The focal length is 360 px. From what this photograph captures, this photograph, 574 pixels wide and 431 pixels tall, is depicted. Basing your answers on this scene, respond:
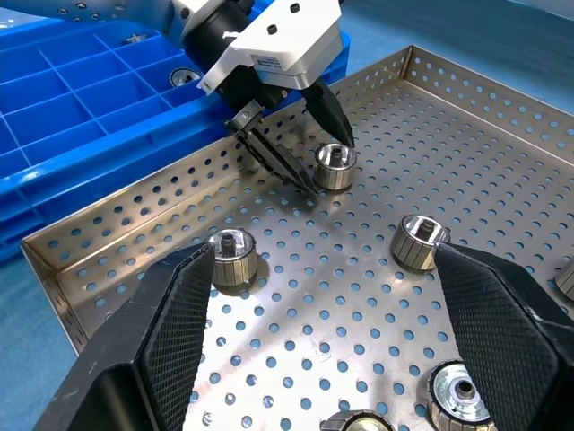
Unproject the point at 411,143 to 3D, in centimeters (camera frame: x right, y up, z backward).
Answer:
(12.0, 6.8, -32.6)

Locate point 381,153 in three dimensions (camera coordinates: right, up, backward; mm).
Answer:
(90, 56, -318)

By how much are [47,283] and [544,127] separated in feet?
1.355

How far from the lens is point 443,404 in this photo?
0.174m

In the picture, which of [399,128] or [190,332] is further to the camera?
[399,128]

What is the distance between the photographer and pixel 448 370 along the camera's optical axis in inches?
7.23

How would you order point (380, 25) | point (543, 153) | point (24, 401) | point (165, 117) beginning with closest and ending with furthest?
1. point (24, 401)
2. point (165, 117)
3. point (543, 153)
4. point (380, 25)

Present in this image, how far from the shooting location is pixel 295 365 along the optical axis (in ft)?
0.673

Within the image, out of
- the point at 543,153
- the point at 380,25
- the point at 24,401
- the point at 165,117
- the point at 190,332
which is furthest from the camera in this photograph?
the point at 380,25

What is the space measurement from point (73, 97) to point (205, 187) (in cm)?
14.7

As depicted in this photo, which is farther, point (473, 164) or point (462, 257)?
point (473, 164)

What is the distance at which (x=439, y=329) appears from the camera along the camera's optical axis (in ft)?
0.717

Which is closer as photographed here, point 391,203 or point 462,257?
point 462,257

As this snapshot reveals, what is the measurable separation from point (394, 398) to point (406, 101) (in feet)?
0.951

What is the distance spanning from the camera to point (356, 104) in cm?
36.5

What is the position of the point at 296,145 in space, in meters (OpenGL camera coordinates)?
(0.013, 0.064, -0.323)

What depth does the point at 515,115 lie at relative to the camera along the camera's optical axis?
0.330 meters

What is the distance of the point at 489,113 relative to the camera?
0.346 metres

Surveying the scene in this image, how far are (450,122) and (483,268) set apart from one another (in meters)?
0.314

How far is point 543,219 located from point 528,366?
0.871ft

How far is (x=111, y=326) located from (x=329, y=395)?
165 mm

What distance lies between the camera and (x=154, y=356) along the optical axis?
2.39 inches

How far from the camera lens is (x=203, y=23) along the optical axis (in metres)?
0.220
